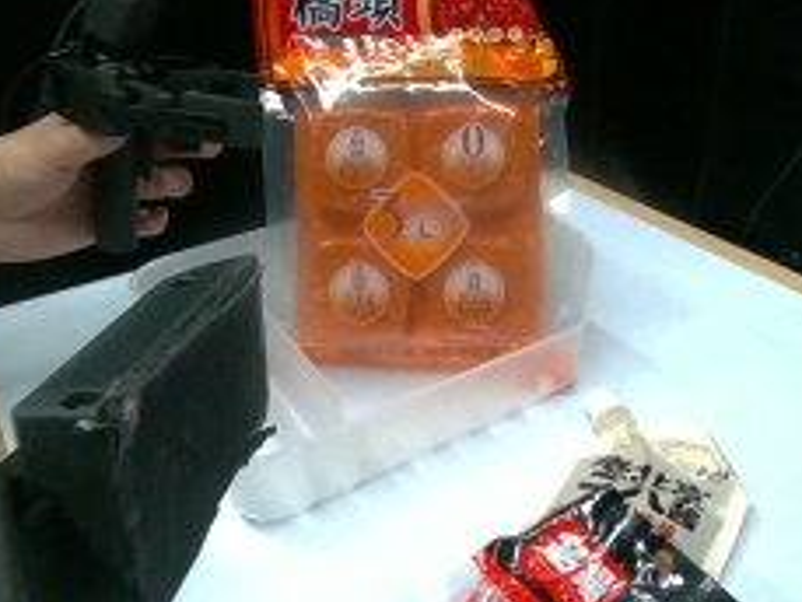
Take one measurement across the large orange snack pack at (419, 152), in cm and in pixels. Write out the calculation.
Physical span ≈ 17.7 cm
Edges: (267, 155), (561, 150)
Span in the image = √((561 - 267)² + (155 - 150)²) = 294 px
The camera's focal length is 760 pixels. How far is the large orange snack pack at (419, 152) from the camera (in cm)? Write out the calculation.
Distance = focal length · physical span / span in the image = 760 · 17.7 / 294 = 45.8 cm
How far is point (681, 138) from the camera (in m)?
1.73
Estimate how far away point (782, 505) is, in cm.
38.3
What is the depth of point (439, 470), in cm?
40.7
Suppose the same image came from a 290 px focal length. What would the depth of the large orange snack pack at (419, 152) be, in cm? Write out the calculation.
Distance = focal length · physical span / span in the image = 290 · 17.7 / 294 = 17.5 cm
